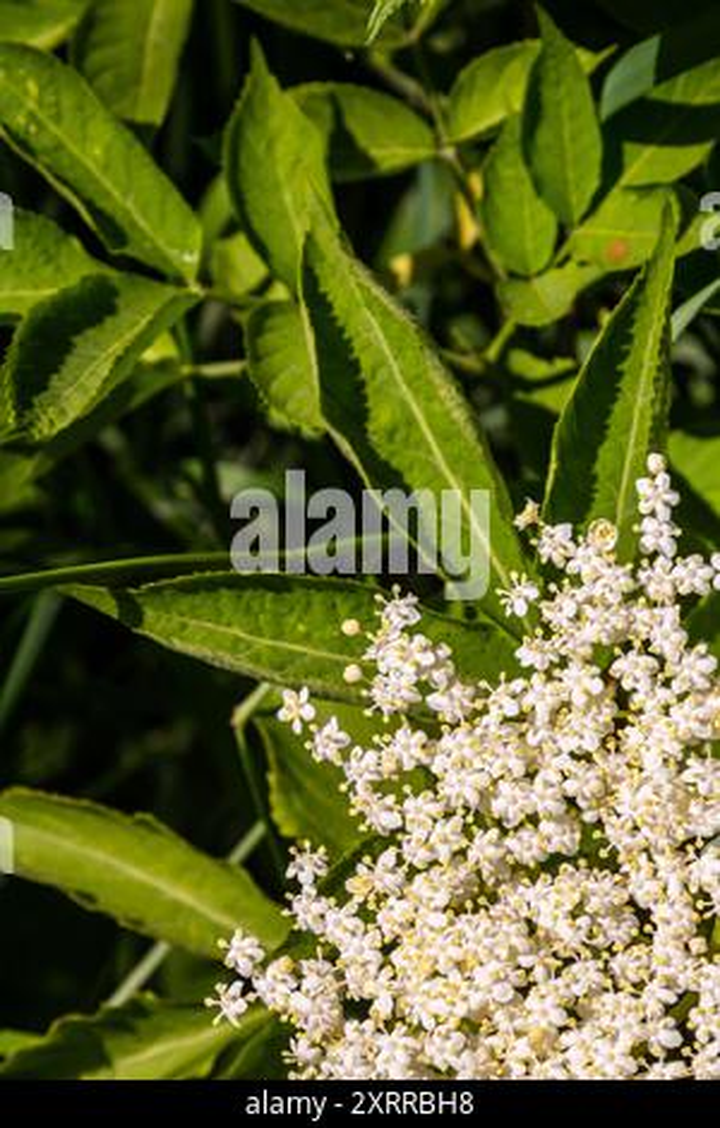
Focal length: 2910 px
**Question:** Need the farther of the spot at pixel 606,543 and the spot at pixel 140,862 from the camera.
**Answer:** the spot at pixel 140,862

**Question:** What is the true 3D distance from the spot at pixel 488,622 to the spot at pixel 140,862? Measure in inches. A rough figure will do.
**Answer:** about 4 inches

**Question:** Distance of the green leaflet at 282,627 from the lens? Measure in inches. A rough figure will do.
**Answer:** about 20 inches

**Question:** Give the depth of the spot at pixel 51,387 relative to the camera. Measure in inches. A rough figure will do.
**Answer:** about 21 inches

**Question:** What distance is the spot at pixel 488,622 from the camera at? Measure in inches. A rough figure will do.
**Answer:** about 20 inches

**Question:** I need the actual distance from the green leaflet at 282,627 to the spot at pixel 606,543, not the on-screen one. Measure in inches. A rough figure will do.
**Answer:** about 2 inches

